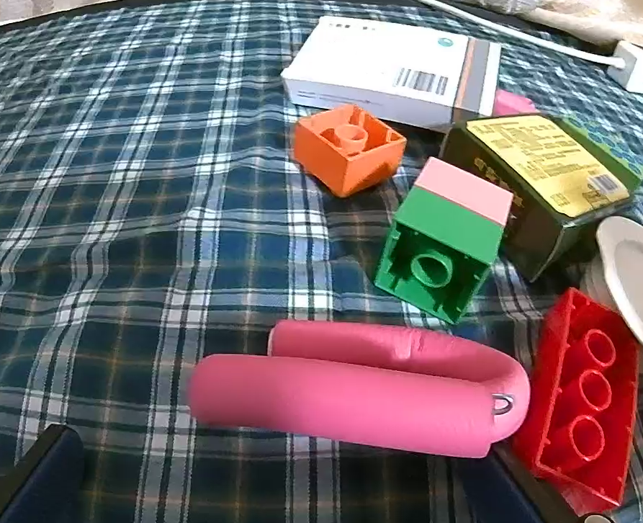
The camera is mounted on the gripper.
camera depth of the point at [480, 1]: 37.2 centimeters
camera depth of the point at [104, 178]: 17.4 centimeters
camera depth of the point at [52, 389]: 10.7 centimeters
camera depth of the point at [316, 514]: 9.8 centimeters
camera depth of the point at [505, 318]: 14.5 centimeters
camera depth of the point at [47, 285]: 13.3 centimeters
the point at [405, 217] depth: 12.7 centimeters
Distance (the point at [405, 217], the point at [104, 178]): 12.9 centimeters
